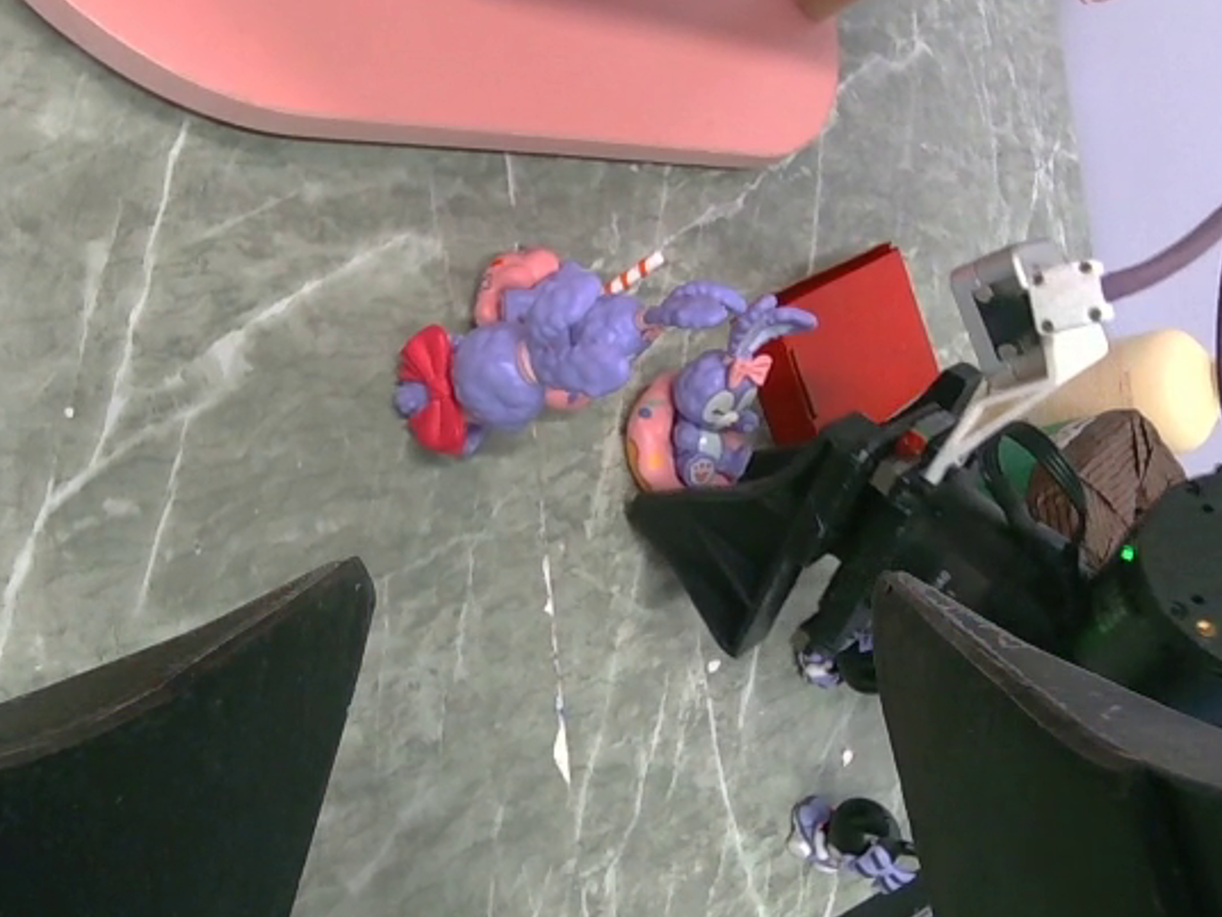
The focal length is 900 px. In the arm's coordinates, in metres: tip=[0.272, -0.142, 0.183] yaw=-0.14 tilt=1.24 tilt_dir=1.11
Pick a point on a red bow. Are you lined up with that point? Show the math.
Red bow: at (438, 425)
Where the gripper would land, going straight down: (258, 626)
Offset right in the picture ≈ 0.045 m
Offset up in the picture ≈ 0.069 m
Picture right, in the arm's axes = (cos(yaw), sin(yaw)) = (cos(-0.14), sin(-0.14)) = (0.990, -0.140)
Picture up, in the arm's axes = (-sin(yaw), cos(yaw)) = (0.140, 0.990)
Move = offset right × picture right + offset up × picture up = 0.045 × (0.990, -0.140) + 0.069 × (0.140, 0.990) = (0.054, 0.062) m
New position = tip + move = (0.272, -0.142) + (0.054, 0.062) = (0.326, -0.080) m
Length of the move = √(0.054² + 0.062²) = 0.082 m
Lined up (within 0.02 m)? 0.082 ≥ 0.02, so no
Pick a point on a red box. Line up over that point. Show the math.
Red box: at (865, 359)
Where the gripper would land, going straight down: (258, 626)
Offset right in the picture ≈ 0.278 m
Offset up in the picture ≈ 0.150 m
Picture right, in the arm's axes = (cos(yaw), sin(yaw)) = (cos(-0.14), sin(-0.14)) = (0.990, -0.140)
Picture up, in the arm's axes = (-sin(yaw), cos(yaw)) = (0.140, 0.990)
Move = offset right × picture right + offset up × picture up = 0.278 × (0.990, -0.140) + 0.150 × (0.140, 0.990) = (0.296, 0.110) m
New position = tip + move = (0.272, -0.142) + (0.296, 0.110) = (0.568, -0.032) m
Length of the move = √(0.296² + 0.110²) = 0.316 m
Lined up already (within 0.02 m)? 0.316 ≥ 0.02, so no
